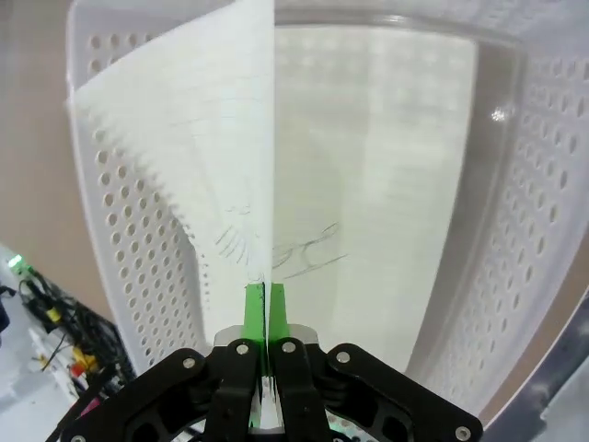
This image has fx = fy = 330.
From the viewpoint of this photo, the surface at column 228, row 28 is 13.2 centimeters away.
Taking the surface at column 562, row 238 as the reference, the surface at column 366, row 181 is farther away by 8.6 centimeters.
The additional distance from the camera to the surface at column 418, row 364, beyond the surface at column 401, row 107, is 5.7 centimeters.
The direct distance between the surface at column 228, row 28 and the surface at column 562, row 238 works out to 15.6 centimeters.
The range from the camera to the surface at column 164, row 250 is 21.4 centimeters.
From where the picture was taken, the surface at column 335, row 237 is about 18.2 centimeters away.
The distance separating the surface at column 366, row 181 and the surface at column 335, row 237 is roughly 3.7 centimeters.
